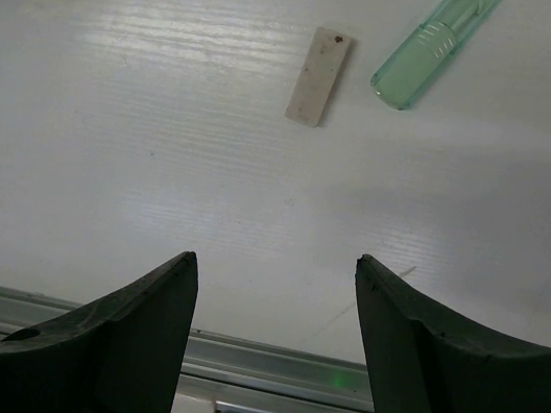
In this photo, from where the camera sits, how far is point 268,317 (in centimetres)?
30.9

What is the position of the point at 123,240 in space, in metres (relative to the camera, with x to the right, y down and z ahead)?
(-0.114, 0.026, 0.312)

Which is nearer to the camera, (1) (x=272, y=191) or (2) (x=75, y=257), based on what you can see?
(1) (x=272, y=191)

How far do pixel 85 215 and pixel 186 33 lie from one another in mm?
155

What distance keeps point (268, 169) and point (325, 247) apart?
0.07 metres

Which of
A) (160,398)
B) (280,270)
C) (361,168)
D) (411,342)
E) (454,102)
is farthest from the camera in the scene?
(280,270)

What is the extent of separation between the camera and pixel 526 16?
212mm

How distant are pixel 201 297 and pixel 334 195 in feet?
0.43

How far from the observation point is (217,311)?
317 millimetres

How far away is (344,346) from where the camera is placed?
11.93 inches

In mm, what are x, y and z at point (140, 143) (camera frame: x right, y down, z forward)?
(-92, -43, 284)

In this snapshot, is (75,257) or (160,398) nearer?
(160,398)

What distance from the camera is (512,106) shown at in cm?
22.8

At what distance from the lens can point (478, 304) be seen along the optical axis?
270mm

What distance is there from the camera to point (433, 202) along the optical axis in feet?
0.83

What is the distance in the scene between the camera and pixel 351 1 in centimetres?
22.8

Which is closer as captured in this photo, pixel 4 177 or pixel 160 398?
pixel 160 398

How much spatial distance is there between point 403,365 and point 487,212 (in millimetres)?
200

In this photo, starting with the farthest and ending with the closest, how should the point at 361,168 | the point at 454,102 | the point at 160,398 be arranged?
the point at 361,168 → the point at 454,102 → the point at 160,398

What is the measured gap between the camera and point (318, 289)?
292mm

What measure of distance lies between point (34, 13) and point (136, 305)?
0.26 meters

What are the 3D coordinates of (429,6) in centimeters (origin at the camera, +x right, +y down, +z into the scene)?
(8.5, -11.0, 22.1)

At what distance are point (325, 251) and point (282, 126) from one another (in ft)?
0.29
